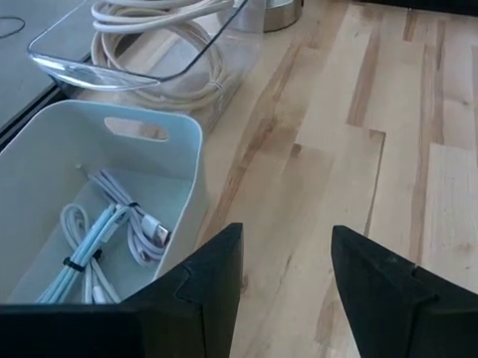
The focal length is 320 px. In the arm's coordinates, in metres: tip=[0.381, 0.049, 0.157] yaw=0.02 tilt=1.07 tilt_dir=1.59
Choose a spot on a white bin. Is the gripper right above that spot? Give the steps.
White bin: at (2, 245)
Going straight down, the gripper lands at: (276, 350)
Error right in the image ≈ -0.201 m
Error up in the image ≈ 0.062 m
Image right, in the arm's axes = (cos(yaw), sin(yaw)) = (cos(0.02), sin(0.02)) = (1.000, 0.020)
Image up, in the arm's axes = (-sin(yaw), cos(yaw)) = (-0.020, 1.000)
Move = error right × image right + error up × image up = -0.201 × (1.000, 0.020) + 0.062 × (-0.020, 1.000) = (-0.202, 0.058) m
Target = tip + move = (0.381, 0.049) + (-0.202, 0.058) = (0.179, 0.107) m
Length of the move = √((-0.202)² + 0.058²) = 0.210 m
Lined up (within 0.02 m)? 0.210 ≥ 0.02, so no
